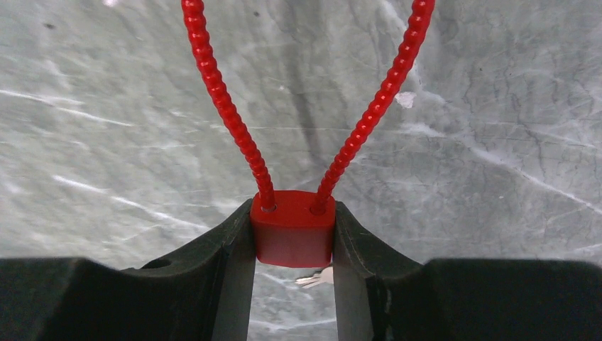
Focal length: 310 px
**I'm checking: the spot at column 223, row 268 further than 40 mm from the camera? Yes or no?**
Yes

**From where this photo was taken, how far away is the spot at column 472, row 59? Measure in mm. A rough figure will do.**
125

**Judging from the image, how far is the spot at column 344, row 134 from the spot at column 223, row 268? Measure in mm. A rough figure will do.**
85

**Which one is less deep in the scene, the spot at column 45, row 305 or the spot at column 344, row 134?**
spot at column 45, row 305

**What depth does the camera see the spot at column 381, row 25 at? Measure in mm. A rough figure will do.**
118

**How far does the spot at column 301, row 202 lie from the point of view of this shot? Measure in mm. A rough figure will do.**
124

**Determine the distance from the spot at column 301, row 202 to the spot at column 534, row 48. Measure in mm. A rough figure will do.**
112

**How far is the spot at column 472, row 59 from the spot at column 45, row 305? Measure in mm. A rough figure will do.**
145

